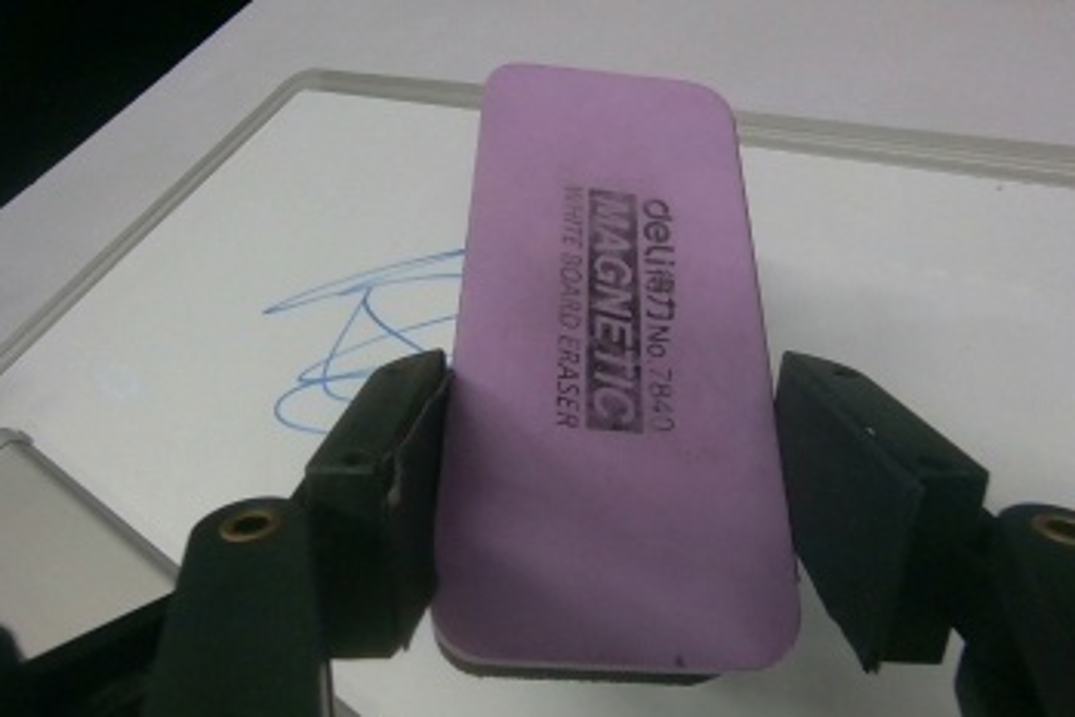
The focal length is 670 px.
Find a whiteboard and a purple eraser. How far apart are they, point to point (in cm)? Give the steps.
Whiteboard: at (996, 290), depth ≈ 19.2 cm
Purple eraser: at (614, 555), depth ≈ 8.5 cm
Difference in the image plane ≈ 13.0 cm
Depth difference = 19.2 - 8.5 = 10.7 cm
Distance = √(difference in the image plane² + depth difference²) = √(13.0² + 10.7²) = 16.8 cm
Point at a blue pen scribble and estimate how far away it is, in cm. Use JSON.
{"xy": [389, 296], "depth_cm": 26.4}
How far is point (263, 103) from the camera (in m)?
0.39
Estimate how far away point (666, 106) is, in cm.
12.9
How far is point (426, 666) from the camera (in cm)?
17.8
